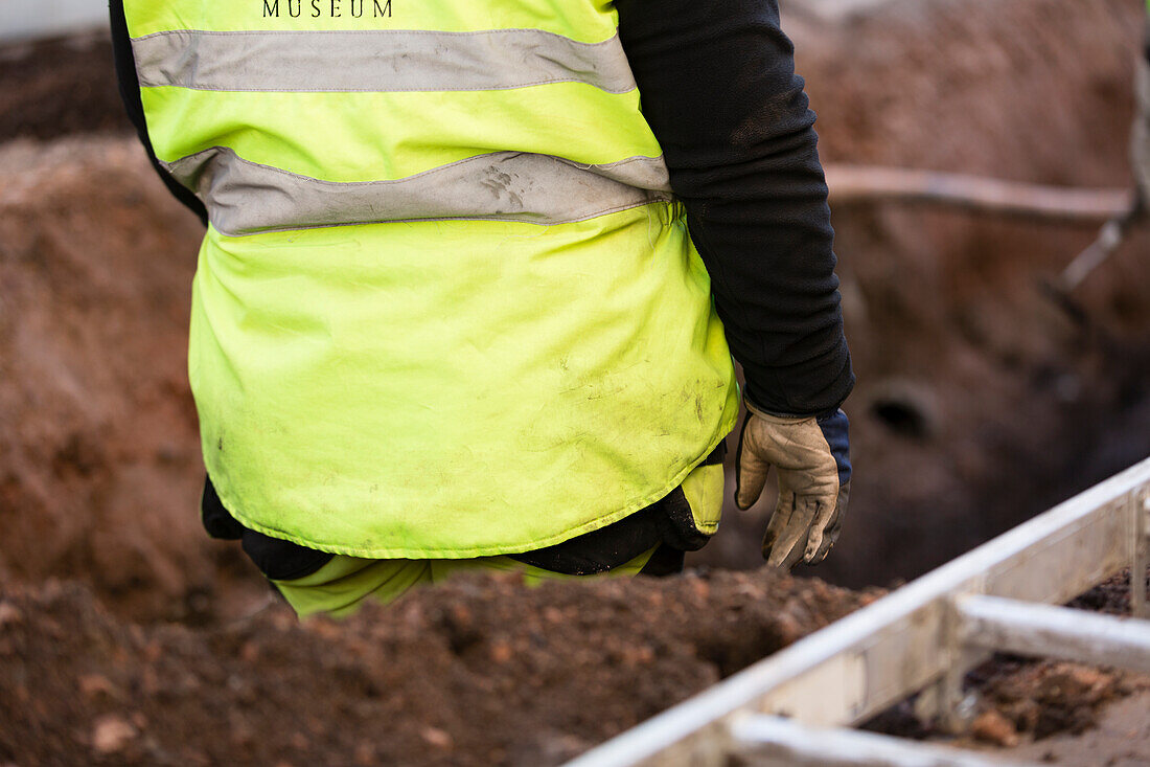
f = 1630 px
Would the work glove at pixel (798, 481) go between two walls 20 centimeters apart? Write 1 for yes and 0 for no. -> 1
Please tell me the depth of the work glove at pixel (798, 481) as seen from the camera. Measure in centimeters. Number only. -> 165
